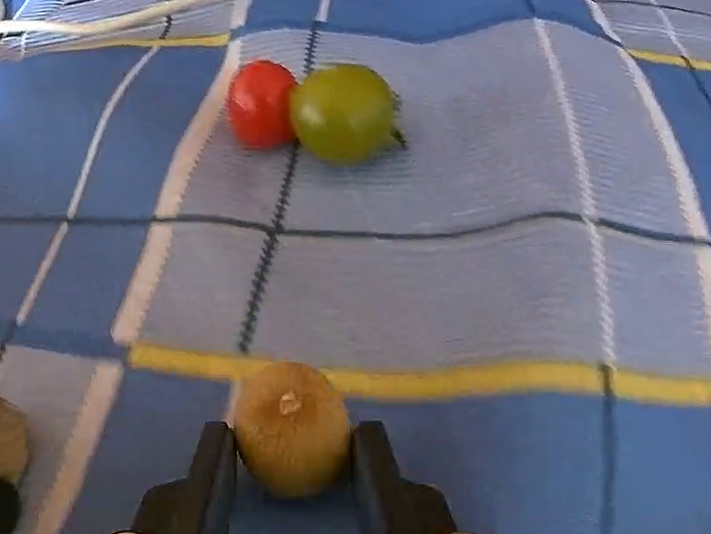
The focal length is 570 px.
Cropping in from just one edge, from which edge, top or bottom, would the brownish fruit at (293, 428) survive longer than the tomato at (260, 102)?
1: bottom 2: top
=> 2
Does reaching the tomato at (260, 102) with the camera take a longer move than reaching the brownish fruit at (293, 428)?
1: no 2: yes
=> 2
